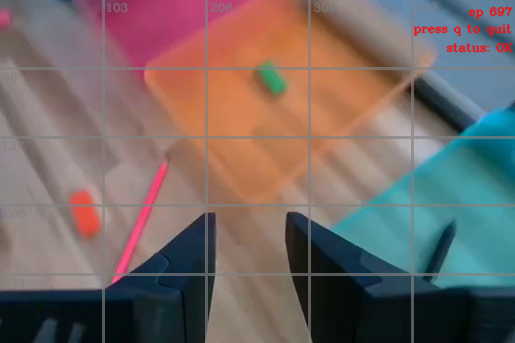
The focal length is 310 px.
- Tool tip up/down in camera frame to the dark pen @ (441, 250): down
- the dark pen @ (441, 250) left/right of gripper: right
